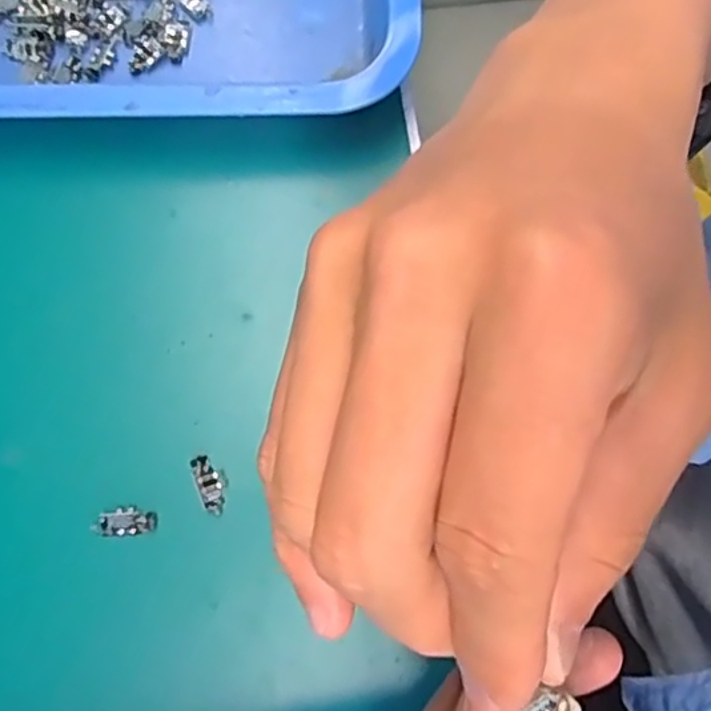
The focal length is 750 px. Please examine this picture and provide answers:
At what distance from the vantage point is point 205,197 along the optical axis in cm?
38.7

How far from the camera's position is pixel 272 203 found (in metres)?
0.39

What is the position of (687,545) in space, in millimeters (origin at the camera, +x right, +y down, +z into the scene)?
(166, 92, 381)

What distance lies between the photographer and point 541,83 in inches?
6.59

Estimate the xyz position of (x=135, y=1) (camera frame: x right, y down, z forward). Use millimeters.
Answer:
(-118, -192, 391)

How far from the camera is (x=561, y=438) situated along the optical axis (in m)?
0.11

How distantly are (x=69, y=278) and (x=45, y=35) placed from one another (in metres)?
0.13

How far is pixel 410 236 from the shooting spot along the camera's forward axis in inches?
4.81

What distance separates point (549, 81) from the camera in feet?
0.55

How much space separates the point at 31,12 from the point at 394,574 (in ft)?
1.26

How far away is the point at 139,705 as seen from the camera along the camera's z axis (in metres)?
0.32

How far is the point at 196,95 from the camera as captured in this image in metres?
0.35

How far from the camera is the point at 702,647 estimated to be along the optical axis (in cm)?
39.6

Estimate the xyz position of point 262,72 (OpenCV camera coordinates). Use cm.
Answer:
(-5.0, -15.5, 39.5)
